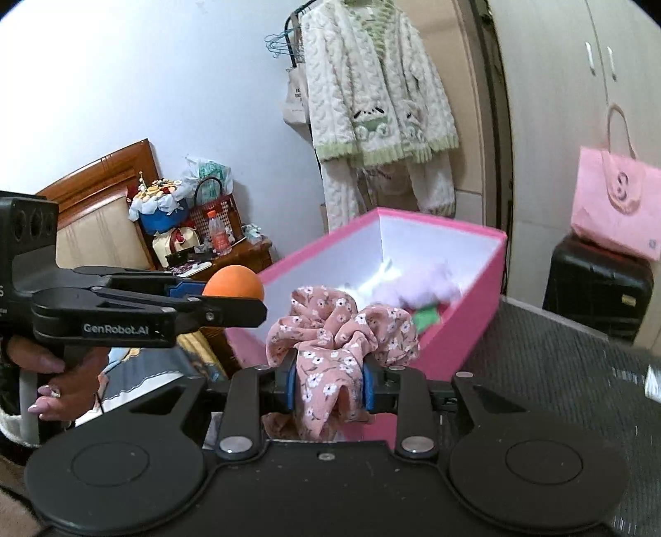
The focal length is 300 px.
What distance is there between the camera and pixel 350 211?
3.481 feet

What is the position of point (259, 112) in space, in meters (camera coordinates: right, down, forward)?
(-0.329, -0.846, 1.301)

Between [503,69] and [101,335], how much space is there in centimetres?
116.3

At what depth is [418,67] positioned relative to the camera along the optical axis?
0.868m

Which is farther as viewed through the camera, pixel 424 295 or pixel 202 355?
pixel 202 355

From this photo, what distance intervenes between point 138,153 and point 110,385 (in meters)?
0.942

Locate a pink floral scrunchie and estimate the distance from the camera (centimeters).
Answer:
[343,331], 13.7 centimeters

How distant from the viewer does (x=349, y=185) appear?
3.360ft

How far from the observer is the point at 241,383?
0.285 feet

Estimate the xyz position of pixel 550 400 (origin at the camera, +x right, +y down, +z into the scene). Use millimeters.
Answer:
(234, 119, 242)

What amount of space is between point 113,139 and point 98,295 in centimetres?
134.0

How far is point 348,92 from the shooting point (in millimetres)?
829

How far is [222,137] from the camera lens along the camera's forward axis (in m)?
1.263

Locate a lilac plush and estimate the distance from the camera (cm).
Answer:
(417, 281), 33.8 cm

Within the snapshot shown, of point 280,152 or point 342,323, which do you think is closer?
point 342,323

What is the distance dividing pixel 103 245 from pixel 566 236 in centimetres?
172.0

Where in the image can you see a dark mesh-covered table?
(558, 372)

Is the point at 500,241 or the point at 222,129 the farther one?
the point at 222,129

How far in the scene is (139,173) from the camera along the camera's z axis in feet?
3.525

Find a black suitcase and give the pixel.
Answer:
[595, 285]

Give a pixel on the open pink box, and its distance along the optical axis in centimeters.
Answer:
[467,331], 28.8 centimeters

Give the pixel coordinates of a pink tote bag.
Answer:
(616, 198)

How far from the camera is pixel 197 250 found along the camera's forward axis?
3.719 feet
